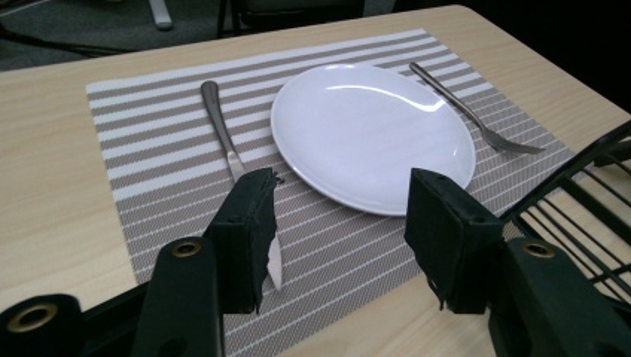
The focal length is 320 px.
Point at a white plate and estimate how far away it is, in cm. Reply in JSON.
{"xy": [365, 125], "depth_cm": 33.1}
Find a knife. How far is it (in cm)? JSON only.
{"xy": [209, 85], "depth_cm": 33.1}
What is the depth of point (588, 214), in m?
0.31
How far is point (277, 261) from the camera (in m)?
0.23
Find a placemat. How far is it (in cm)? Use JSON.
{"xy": [348, 262], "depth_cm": 24.4}
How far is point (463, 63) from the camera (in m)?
0.45
